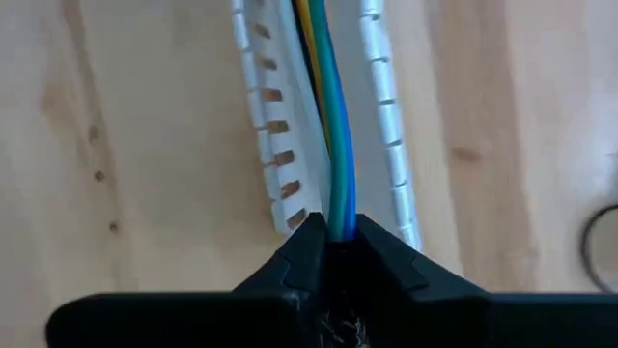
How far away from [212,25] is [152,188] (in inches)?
3.32

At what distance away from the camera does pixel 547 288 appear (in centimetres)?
18.1

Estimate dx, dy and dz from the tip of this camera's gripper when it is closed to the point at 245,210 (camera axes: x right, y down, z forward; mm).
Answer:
(-43, -1, 51)

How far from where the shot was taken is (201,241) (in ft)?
0.522

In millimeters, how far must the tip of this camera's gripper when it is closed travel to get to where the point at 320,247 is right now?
33

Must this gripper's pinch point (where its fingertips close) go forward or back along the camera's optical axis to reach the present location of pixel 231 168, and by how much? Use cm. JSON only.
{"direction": "forward", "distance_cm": 4.8}

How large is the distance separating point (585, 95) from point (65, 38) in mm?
269

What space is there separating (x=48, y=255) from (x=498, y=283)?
0.239m

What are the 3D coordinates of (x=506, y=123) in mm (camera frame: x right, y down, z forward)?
(107, -28, 169)

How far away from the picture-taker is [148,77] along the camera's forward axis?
149 millimetres

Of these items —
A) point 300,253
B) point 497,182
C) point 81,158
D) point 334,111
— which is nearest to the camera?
point 300,253

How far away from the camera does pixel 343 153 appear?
95 millimetres

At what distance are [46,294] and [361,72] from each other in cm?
18.4

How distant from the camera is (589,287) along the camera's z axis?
0.185 meters

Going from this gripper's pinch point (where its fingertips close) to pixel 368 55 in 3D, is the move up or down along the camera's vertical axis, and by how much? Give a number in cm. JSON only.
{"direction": "up", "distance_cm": 6.7}

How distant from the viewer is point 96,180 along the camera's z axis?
0.497ft

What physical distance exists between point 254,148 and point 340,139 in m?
0.071

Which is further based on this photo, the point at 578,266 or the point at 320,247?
the point at 578,266

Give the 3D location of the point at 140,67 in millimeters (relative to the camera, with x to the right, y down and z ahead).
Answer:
(-80, -52, 149)

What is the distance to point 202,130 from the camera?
154 mm

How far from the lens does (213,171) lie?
156 millimetres

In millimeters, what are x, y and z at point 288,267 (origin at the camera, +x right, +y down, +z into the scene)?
(-4, 19, 66)

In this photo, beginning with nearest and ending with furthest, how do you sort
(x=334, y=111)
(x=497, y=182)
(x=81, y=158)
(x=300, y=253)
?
1. (x=300, y=253)
2. (x=334, y=111)
3. (x=81, y=158)
4. (x=497, y=182)

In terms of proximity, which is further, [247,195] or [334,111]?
[247,195]

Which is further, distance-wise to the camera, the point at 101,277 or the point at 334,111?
the point at 101,277

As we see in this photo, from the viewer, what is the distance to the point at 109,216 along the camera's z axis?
0.154 meters
